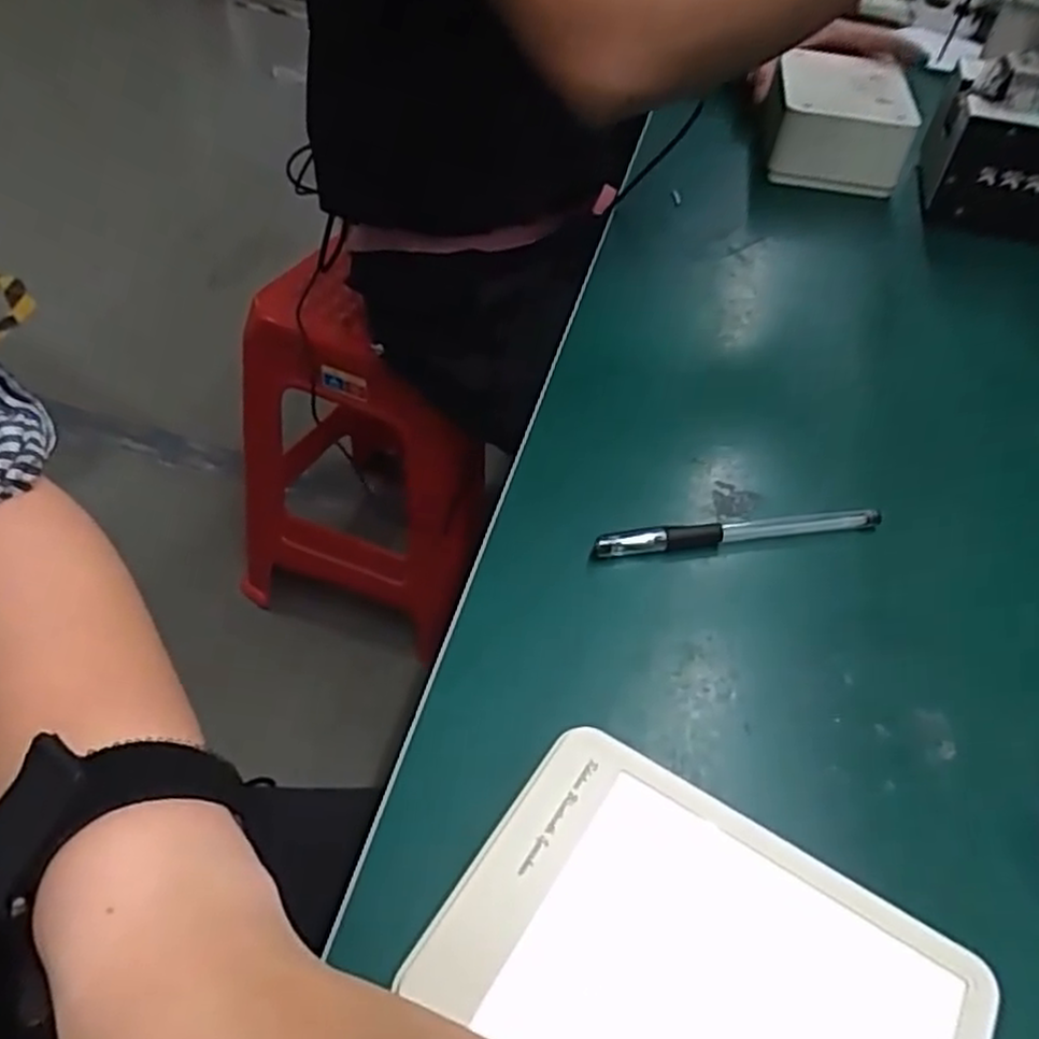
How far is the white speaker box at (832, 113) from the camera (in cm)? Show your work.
Opposite edges: (763, 122), (921, 122)
Real size ≈ 13.3 cm
Size in the image = 921 - 763 = 158 px
Focal length ≈ 810 px
Distance from the camera = focal length × real size / size in the image = 810 × 13.3 / 158 = 68.2 cm
